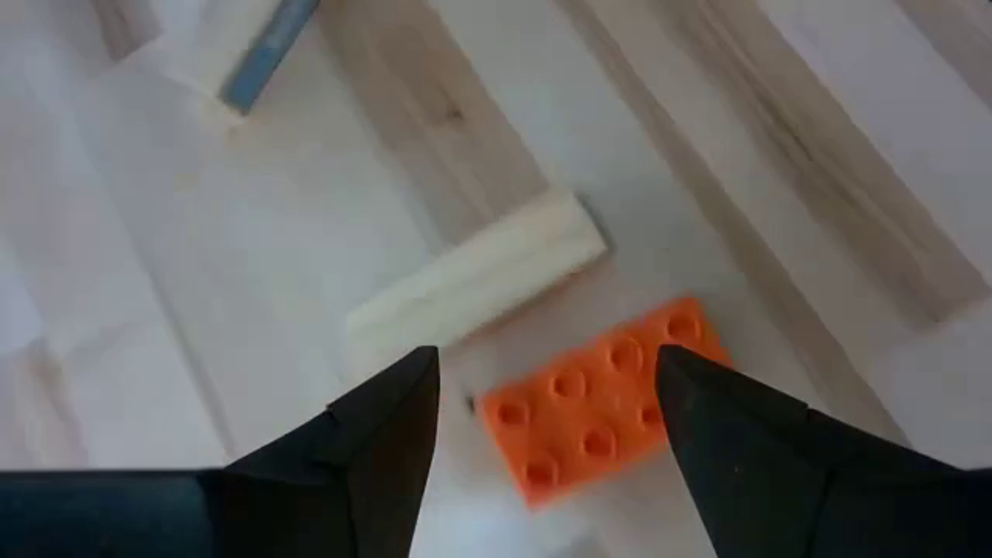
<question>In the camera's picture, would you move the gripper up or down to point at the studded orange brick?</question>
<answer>Down.</answer>
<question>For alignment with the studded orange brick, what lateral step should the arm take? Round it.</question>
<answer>Right 1 cm.</answer>
